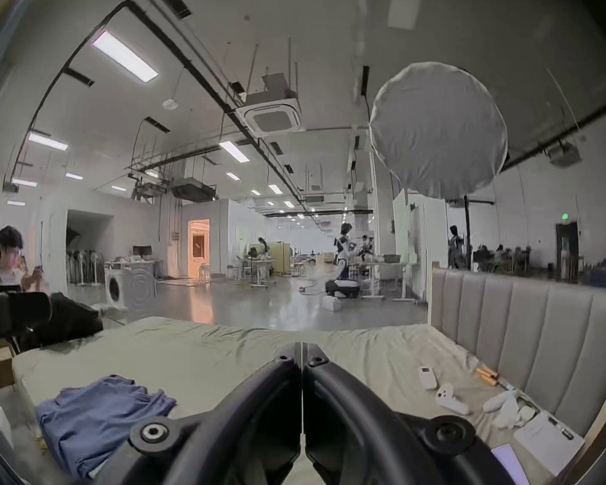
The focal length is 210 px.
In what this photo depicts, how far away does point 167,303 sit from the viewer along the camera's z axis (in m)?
3.61

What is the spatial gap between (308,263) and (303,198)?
2649 mm

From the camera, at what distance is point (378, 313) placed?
9.722ft

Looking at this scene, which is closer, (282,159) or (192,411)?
(192,411)

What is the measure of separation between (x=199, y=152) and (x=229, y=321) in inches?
180.10

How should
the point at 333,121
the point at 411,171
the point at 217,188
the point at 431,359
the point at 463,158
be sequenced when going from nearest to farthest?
the point at 431,359
the point at 463,158
the point at 411,171
the point at 333,121
the point at 217,188

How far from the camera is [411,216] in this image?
4.10m

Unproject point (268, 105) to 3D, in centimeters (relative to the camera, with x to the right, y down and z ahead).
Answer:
(-54.6, -219.4, 293.7)

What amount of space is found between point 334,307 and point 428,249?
183.1 cm

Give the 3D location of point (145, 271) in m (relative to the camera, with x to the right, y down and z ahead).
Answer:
(-2.185, 0.380, 2.412)

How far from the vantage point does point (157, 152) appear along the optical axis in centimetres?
661.2

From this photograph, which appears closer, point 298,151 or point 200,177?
point 200,177

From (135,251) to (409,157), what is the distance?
8002mm

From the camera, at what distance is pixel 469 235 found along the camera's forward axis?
4.022ft

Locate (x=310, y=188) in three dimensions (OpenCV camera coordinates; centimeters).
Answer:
(32.2, -222.6, 856.5)

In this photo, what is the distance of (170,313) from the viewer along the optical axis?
2.97 meters

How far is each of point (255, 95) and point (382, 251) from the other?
4906 mm

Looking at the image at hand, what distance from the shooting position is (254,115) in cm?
313.8

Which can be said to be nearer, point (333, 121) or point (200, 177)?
point (333, 121)

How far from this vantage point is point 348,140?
7182 mm

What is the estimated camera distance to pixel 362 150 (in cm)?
695.6

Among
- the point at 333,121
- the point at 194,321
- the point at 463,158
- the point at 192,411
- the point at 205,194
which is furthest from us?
the point at 205,194

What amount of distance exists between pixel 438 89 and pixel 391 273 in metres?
5.12
